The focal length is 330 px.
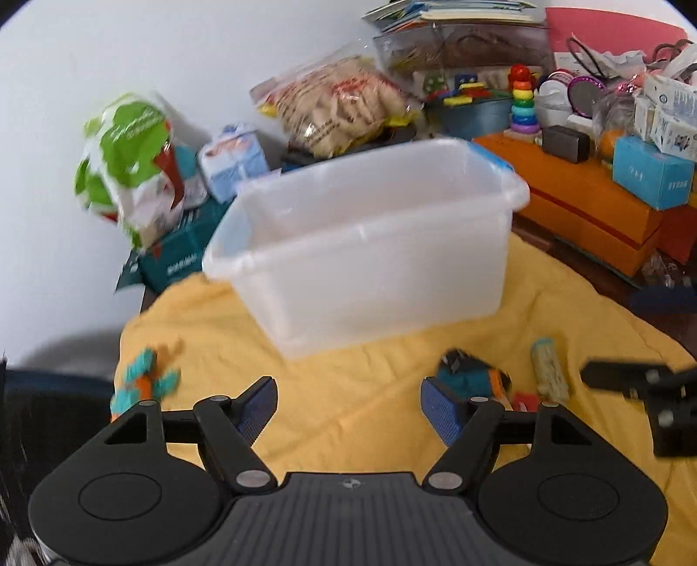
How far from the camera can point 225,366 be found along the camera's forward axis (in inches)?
13.43

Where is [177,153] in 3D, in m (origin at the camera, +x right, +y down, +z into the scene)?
(-0.289, -0.265, 0.450)

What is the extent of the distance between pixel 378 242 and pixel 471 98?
1.396 ft

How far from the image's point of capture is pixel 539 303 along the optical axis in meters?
0.289

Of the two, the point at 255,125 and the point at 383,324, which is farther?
the point at 255,125

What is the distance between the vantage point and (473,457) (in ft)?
0.212

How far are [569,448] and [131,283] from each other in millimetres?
601

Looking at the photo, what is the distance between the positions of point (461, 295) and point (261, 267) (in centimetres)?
17.7

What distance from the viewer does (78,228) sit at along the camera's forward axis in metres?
0.514

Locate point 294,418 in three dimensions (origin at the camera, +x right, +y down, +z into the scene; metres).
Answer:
(-0.048, 0.097, 0.279)

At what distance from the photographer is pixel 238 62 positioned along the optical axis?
1.577 feet

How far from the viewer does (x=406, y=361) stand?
0.297 meters

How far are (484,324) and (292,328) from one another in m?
0.184

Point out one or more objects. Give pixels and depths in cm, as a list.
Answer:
- pale roll-shaped toy (549,370): 22.9 cm
- yellow cloth (349,379): 29.9 cm
- big white bin (370,244): 23.6 cm

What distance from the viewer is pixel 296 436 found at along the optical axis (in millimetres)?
264

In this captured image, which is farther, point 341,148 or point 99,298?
point 99,298

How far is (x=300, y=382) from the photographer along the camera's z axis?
0.309m

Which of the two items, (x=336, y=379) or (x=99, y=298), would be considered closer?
(x=336, y=379)
